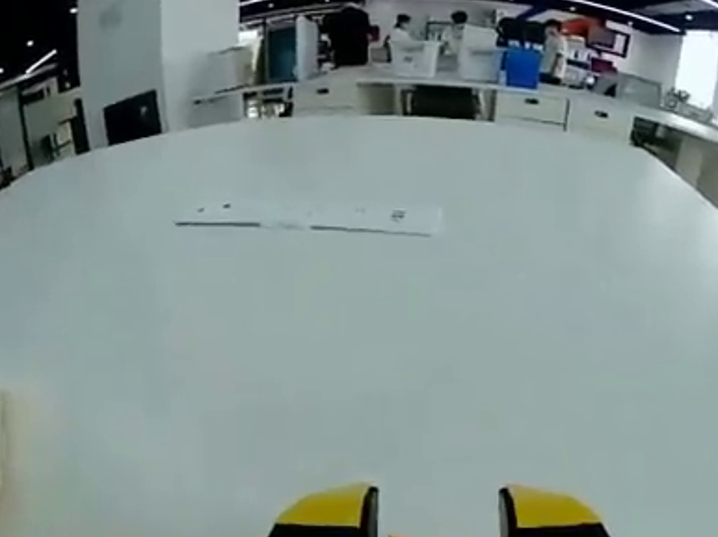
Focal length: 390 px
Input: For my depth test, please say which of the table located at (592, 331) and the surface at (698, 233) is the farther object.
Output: surface at (698, 233)
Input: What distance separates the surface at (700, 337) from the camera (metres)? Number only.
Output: 0.200
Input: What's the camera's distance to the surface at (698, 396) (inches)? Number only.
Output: 6.2
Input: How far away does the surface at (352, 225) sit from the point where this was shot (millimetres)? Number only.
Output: 365
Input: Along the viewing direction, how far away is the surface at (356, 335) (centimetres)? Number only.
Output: 23.6
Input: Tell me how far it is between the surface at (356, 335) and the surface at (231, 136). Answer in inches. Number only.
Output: 29.2
